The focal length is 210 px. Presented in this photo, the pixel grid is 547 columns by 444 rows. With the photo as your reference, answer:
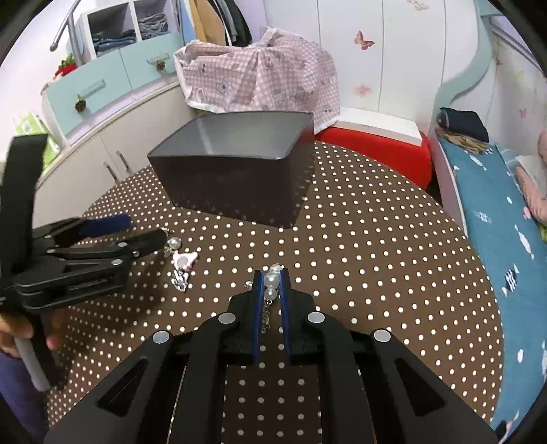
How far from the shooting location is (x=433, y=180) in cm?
109.3

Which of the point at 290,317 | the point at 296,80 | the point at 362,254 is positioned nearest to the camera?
the point at 290,317

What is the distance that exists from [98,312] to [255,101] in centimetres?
74.8

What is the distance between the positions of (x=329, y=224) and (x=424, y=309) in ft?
0.347

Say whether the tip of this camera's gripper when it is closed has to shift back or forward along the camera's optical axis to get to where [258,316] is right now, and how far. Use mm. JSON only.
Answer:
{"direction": "back", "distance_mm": 51}

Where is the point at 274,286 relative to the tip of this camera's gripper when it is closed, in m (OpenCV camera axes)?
(0.002, 0.002, 0.004)

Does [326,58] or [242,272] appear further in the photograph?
[326,58]

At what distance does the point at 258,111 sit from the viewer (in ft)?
0.656

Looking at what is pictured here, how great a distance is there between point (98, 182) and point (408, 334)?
0.930 m

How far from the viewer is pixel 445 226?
153mm

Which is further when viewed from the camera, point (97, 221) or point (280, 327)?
point (97, 221)

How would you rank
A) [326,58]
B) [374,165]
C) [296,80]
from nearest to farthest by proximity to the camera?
[374,165] → [296,80] → [326,58]

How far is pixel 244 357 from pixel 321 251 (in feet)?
0.370

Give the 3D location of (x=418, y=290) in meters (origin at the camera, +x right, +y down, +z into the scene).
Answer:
(0.111, 0.046, 0.123)

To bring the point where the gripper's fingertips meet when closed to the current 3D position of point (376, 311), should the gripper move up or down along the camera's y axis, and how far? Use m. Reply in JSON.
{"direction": "down", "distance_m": 0.020}

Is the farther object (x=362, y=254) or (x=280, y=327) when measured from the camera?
(x=362, y=254)

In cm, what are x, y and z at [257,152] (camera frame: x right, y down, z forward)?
(-0.8, -5.0, 13.6)

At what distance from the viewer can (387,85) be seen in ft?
3.135

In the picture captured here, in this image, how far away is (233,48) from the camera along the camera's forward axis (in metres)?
0.809

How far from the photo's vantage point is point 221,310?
0.454 ft

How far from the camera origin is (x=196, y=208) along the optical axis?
0.208 meters

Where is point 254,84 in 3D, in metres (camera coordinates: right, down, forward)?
(-0.054, -0.523, 0.643)

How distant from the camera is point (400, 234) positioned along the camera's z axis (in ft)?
0.517

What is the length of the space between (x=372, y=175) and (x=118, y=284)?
252 mm

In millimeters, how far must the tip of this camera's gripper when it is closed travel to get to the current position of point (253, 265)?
35

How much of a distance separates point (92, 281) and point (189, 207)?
134 mm

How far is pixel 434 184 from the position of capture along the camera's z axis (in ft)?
3.667
